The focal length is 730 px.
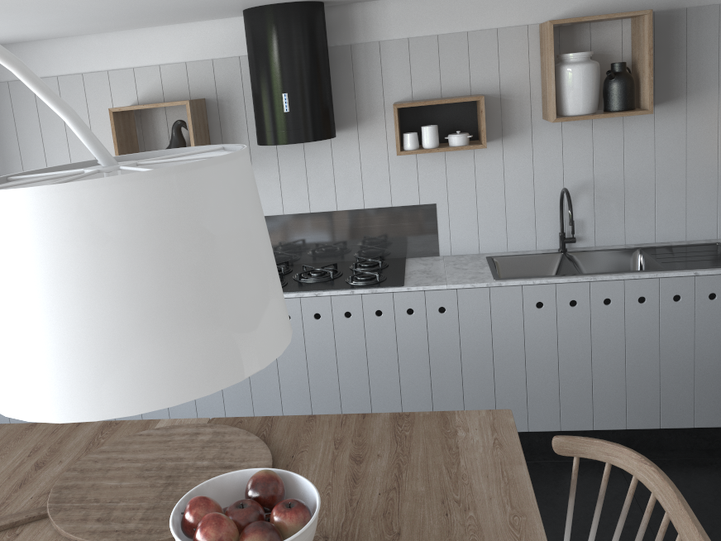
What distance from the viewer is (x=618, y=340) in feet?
11.7

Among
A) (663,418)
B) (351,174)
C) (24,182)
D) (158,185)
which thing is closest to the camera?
(158,185)

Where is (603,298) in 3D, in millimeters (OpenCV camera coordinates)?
(1129, 125, 3510)

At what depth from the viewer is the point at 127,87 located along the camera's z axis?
157 inches

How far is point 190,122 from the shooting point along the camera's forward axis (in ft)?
12.2

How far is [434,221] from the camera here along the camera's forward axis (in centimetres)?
405

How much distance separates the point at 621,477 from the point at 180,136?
276 centimetres

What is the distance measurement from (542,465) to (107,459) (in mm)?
2257

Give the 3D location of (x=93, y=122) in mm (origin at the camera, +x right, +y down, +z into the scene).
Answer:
(-1531, -846, 4044)

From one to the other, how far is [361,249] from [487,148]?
2.88 ft

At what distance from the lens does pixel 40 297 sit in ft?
2.82

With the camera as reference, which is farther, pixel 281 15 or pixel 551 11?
pixel 551 11

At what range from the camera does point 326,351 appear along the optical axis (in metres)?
3.69

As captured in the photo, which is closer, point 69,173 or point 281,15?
point 69,173

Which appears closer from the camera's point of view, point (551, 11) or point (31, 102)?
point (551, 11)

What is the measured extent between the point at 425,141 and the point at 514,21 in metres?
0.78

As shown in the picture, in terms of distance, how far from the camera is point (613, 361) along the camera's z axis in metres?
3.59

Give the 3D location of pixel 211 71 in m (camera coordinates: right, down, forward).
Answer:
(-0.82, -1.09, 3.92)

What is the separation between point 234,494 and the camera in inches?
66.5

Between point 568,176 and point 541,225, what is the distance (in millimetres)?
295

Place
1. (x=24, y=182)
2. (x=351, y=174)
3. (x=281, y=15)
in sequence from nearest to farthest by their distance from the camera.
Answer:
(x=24, y=182) → (x=281, y=15) → (x=351, y=174)

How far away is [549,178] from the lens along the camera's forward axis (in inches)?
155

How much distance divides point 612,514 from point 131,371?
9.36 feet
